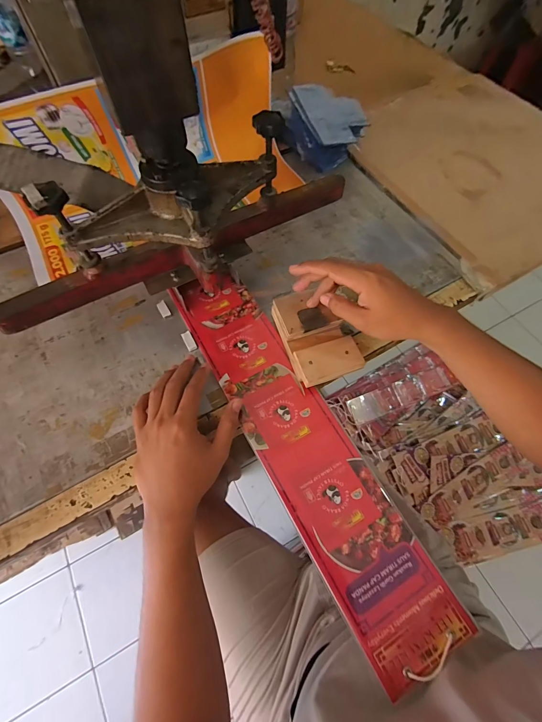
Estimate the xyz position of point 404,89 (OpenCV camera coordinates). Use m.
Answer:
(0.315, -0.644, 0.759)

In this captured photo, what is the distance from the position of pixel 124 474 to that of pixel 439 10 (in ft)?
9.073

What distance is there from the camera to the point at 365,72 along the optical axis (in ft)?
2.538

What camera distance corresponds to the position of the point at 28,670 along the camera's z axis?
3.273ft

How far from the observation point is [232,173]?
0.374m

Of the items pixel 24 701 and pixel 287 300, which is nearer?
pixel 287 300

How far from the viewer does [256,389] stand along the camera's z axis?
410 mm

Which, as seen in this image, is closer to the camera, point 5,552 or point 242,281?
point 5,552

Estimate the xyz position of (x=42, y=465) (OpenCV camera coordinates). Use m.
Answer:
(-0.262, 0.120, 0.368)

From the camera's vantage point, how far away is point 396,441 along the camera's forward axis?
124.4 cm

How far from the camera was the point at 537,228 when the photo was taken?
54.2cm

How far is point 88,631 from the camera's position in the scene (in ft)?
3.388

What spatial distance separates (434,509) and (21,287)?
1.242m

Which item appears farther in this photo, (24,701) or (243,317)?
(24,701)

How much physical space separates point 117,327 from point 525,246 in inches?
25.47

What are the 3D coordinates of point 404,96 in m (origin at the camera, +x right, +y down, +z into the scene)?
(0.301, -0.597, 0.723)

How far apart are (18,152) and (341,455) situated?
20.55 inches

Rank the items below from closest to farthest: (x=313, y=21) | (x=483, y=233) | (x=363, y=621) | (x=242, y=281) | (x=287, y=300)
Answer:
(x=363, y=621) < (x=287, y=300) < (x=242, y=281) < (x=483, y=233) < (x=313, y=21)

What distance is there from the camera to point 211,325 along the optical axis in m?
0.450

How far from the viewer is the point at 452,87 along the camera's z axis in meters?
0.744

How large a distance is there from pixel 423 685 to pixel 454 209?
65.5 cm

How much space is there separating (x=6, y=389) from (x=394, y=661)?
0.522m

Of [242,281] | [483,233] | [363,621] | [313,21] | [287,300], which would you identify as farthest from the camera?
[313,21]
